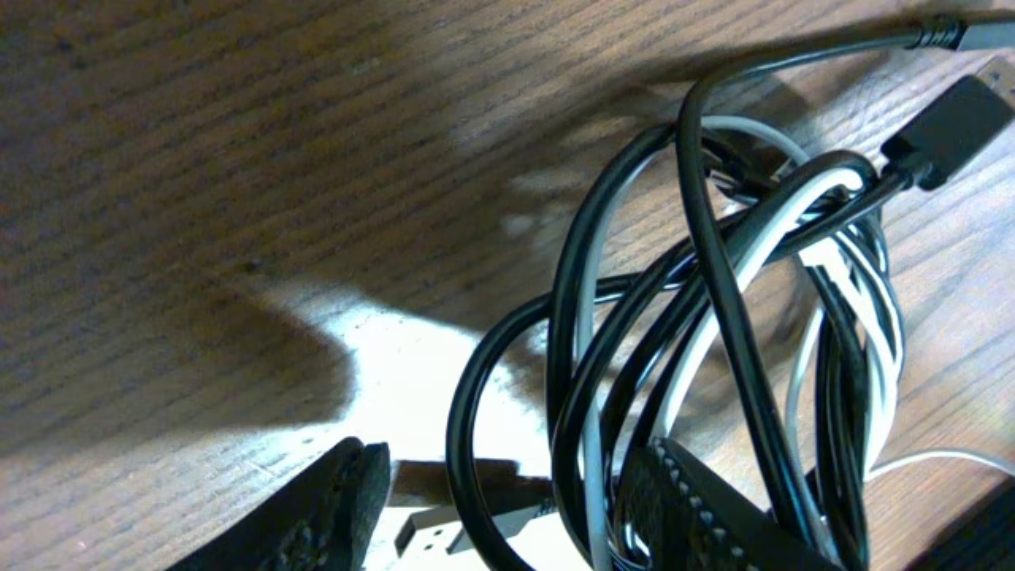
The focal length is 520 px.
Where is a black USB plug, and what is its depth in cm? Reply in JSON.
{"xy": [946, 135], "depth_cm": 11.1}
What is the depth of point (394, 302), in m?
0.102
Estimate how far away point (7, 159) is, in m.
0.071
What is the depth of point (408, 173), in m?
0.093
